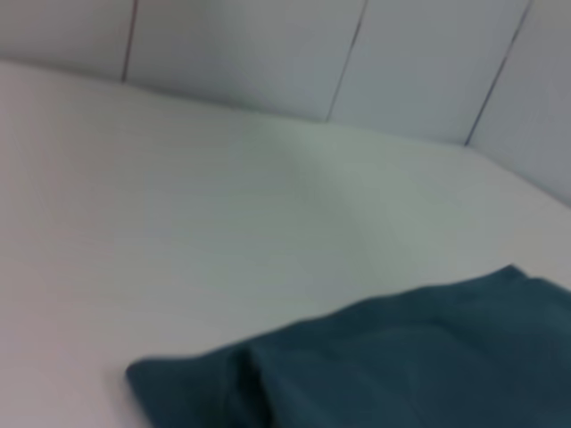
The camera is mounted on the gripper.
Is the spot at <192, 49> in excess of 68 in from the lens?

no

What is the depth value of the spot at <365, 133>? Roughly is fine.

109 cm

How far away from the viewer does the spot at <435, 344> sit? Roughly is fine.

46 cm

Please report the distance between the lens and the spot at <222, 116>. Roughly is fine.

92 cm

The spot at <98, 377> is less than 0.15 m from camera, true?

no

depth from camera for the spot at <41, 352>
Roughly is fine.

34 cm

